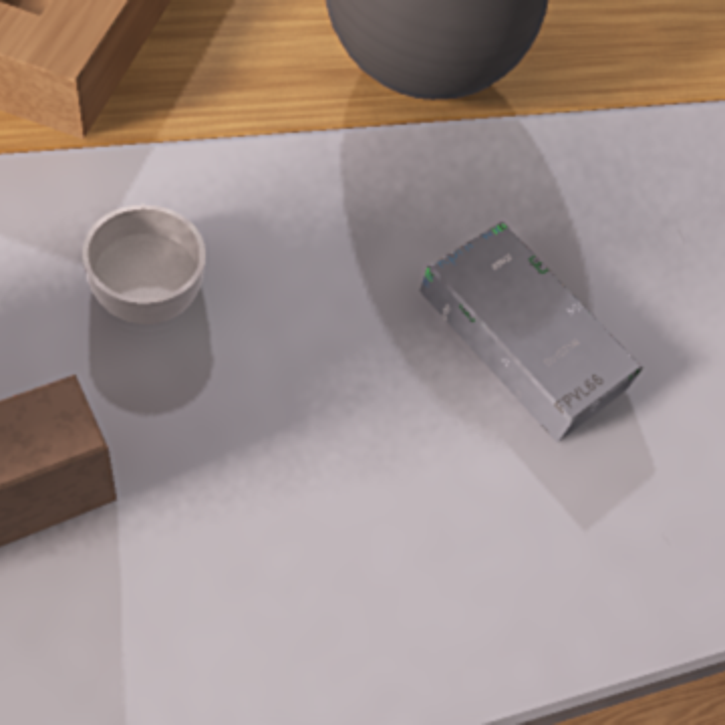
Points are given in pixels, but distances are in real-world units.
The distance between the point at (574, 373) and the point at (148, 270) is 0.117m.
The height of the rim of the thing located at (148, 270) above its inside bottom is 0.010m.
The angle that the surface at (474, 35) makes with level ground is 73°.
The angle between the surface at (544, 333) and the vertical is 90°.
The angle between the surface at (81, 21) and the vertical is 90°.
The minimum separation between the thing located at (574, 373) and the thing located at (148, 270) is 0.059m.
